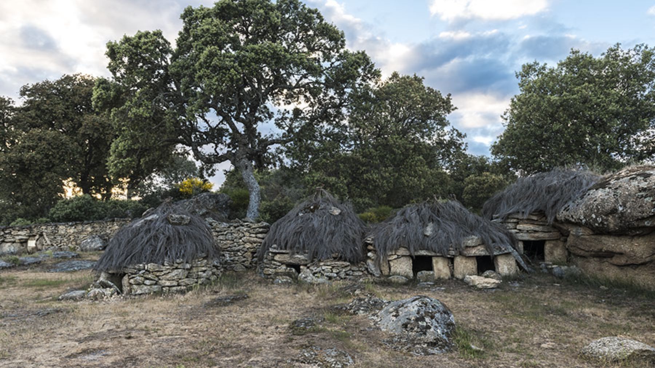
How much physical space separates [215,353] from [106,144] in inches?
987

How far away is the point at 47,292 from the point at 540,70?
24.4 meters

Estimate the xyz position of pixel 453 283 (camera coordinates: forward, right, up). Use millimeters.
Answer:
(10055, 3510, -2773)

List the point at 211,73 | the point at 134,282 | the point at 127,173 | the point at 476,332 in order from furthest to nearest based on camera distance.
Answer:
the point at 127,173 > the point at 211,73 > the point at 134,282 > the point at 476,332

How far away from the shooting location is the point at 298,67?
17.4 m

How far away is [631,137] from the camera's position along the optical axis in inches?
706

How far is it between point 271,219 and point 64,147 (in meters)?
15.9

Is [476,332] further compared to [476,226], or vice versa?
[476,226]

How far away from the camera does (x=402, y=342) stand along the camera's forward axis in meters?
5.42

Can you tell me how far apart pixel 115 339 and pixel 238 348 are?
211 cm

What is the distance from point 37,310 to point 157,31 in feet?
47.9

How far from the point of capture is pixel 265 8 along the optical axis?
58.2 feet

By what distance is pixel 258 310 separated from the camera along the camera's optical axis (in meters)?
7.78

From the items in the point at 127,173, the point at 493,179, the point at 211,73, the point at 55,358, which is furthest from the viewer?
the point at 493,179

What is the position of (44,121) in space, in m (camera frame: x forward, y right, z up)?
(24.50, -19.27, 4.26)

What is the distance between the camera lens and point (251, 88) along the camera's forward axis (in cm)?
1845

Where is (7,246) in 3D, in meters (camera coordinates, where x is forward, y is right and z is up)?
(17.80, -15.80, -3.11)

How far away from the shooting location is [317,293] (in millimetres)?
9266

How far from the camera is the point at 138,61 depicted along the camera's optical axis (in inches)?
680

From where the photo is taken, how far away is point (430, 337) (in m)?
5.43

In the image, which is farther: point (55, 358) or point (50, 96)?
point (50, 96)

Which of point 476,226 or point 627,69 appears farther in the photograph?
point 627,69

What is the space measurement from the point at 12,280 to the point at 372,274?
11.3 metres
